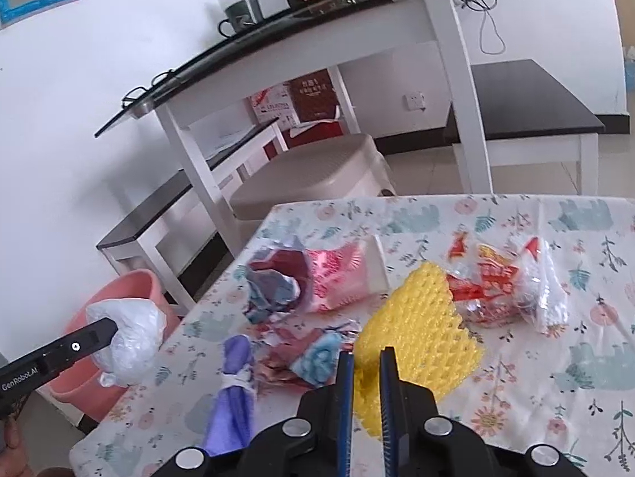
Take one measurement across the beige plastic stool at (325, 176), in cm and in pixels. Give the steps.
Actual size: about 33.0 cm
Endpoints: (230, 206), (384, 158)
Apparent size = sqrt((384 - 230)^2 + (206 - 158)^2) = 161 px
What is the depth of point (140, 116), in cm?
55.5
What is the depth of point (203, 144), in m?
1.416
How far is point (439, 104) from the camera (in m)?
1.595
